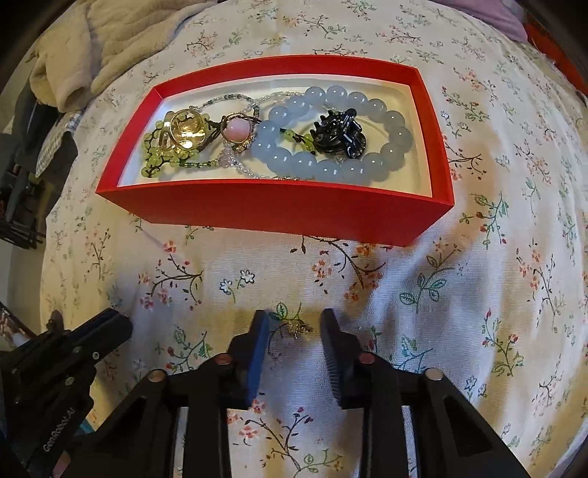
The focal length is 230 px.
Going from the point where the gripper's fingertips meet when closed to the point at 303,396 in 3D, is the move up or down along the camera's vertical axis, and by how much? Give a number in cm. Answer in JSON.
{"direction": "down", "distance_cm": 3.8}

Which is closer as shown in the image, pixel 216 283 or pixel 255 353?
pixel 255 353

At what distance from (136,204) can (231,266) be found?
7.0cm

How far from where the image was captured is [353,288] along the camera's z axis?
11.8 cm

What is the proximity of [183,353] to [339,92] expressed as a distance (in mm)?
175

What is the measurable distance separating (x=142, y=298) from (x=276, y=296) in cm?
9.9

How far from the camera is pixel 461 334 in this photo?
98 millimetres

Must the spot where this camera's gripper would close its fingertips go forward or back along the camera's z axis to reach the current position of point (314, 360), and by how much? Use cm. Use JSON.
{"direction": "back", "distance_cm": 1.8}

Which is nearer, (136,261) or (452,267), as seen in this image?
(452,267)

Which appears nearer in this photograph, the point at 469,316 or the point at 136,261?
the point at 469,316

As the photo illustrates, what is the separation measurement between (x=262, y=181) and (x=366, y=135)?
0.062 meters

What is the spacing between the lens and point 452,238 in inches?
4.27

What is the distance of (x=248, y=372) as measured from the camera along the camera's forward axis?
0.243 feet

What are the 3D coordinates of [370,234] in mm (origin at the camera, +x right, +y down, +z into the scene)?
(37, -12, 108)

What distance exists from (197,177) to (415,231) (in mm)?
107

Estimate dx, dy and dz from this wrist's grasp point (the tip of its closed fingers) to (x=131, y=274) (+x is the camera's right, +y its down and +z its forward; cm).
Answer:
(-12.4, -2.5, 0.8)

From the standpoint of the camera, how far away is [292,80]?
4.07 inches

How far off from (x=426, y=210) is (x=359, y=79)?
89mm

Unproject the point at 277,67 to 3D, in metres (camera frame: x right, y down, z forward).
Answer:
(-0.011, -0.114, 0.099)

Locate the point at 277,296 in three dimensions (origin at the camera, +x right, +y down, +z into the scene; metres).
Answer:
(-0.010, 0.021, 0.123)

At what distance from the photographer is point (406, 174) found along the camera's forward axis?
0.089m

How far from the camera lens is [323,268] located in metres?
0.122

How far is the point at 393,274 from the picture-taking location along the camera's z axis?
0.114m

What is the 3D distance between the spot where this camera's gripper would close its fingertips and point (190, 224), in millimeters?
91

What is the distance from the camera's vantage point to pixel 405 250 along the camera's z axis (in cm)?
11.5
